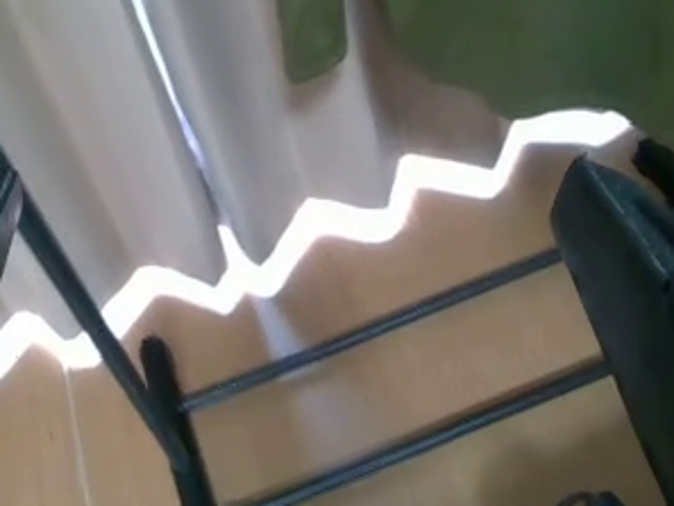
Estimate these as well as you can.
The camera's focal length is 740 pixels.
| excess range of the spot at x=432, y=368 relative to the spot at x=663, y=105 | 359 millimetres |
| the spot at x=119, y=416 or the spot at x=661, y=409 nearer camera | the spot at x=661, y=409 |
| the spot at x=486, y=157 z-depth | 1085 millimetres |
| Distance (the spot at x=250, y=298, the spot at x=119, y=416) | 241 millimetres |
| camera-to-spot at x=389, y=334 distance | 992 millimetres |
